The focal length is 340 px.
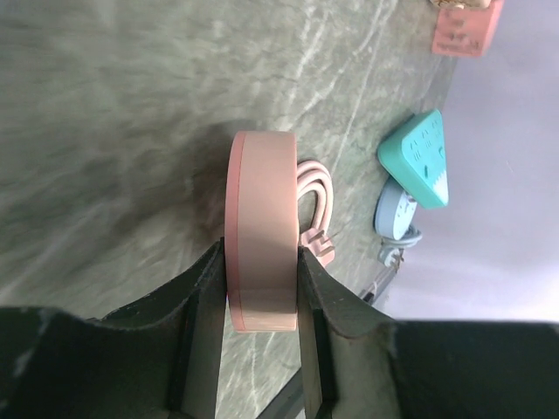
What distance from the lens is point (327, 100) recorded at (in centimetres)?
26.5

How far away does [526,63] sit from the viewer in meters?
0.557

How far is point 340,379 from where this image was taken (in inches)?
2.30

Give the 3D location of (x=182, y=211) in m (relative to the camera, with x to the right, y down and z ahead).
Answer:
(-0.050, 0.000, 0.180)

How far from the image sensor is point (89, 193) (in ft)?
0.441

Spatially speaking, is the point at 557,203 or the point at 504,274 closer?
the point at 557,203

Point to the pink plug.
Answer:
(320,246)

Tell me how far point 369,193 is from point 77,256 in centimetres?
35.4

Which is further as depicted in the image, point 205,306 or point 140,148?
point 140,148

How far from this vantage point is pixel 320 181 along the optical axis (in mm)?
290

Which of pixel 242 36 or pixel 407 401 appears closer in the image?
pixel 407 401

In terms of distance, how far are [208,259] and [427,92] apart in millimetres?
484

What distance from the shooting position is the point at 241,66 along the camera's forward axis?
0.177 metres

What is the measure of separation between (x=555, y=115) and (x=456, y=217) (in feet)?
0.783

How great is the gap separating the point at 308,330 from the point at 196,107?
4.65 inches

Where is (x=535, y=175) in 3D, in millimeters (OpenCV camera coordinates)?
(454, -65, 595)

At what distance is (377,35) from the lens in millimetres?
296

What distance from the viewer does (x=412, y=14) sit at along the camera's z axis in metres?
0.345
